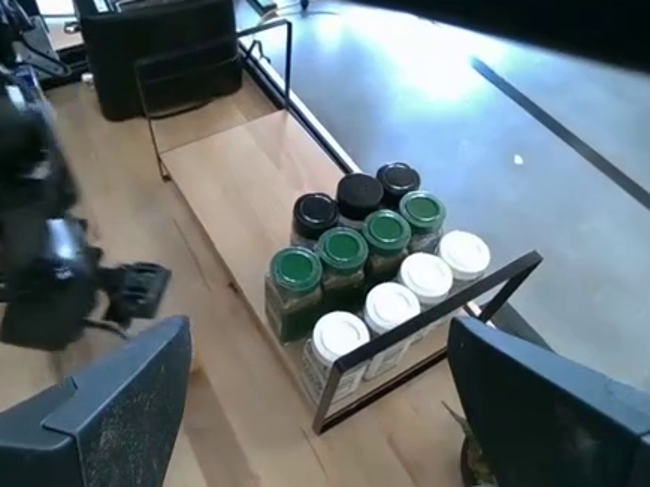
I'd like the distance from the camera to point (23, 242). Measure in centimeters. 29.7 cm
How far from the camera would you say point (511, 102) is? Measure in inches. 85.2 in
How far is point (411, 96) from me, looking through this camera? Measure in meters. 2.141 m
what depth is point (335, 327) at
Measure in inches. 15.1 in
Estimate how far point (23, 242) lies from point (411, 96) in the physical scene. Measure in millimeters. 2029 mm
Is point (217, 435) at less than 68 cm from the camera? Yes
